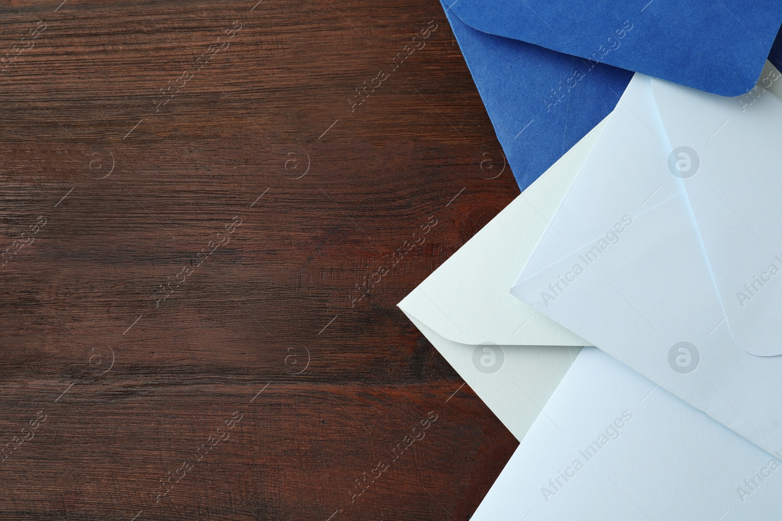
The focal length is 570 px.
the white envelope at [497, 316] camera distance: 0.254 metres
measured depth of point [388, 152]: 0.271 metres
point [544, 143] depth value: 0.258 metres
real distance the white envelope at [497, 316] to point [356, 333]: 0.067 metres
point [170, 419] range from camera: 0.276 metres
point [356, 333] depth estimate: 0.271 metres
